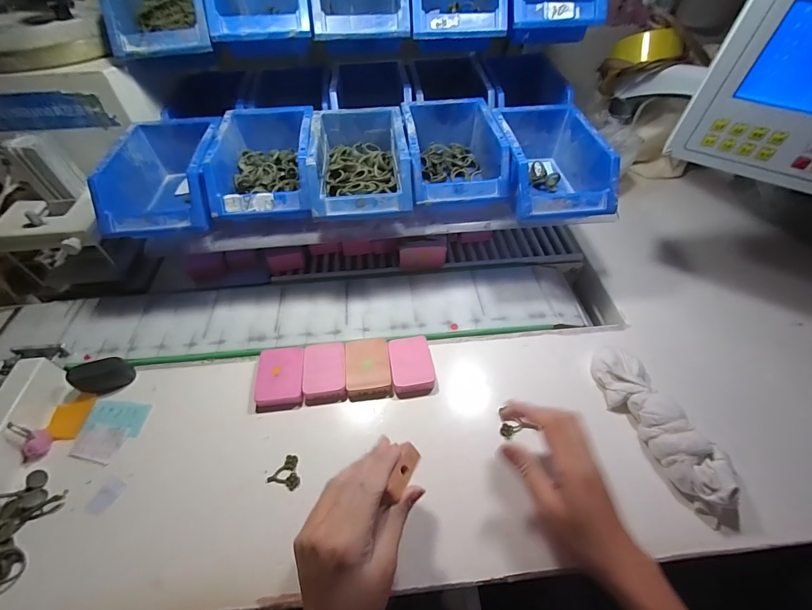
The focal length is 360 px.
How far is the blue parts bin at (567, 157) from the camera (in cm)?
48.6
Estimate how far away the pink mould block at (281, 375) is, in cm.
44.0
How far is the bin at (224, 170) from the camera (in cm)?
49.3
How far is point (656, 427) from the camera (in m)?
0.369
